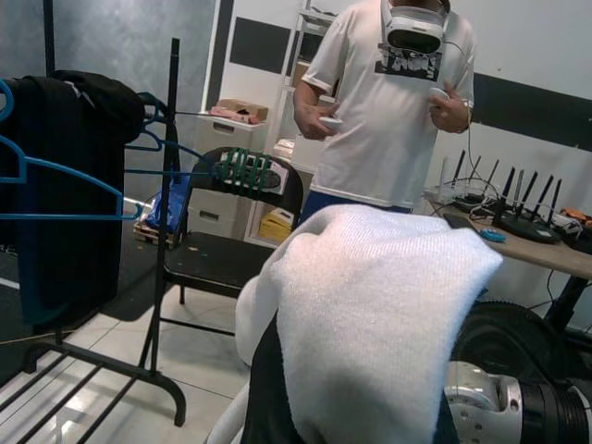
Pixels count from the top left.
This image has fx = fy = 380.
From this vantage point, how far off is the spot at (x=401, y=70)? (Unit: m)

1.076m

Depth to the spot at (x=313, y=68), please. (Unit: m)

1.155m

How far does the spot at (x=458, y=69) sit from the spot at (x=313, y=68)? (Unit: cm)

42.3cm

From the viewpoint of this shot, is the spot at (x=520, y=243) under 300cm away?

Yes

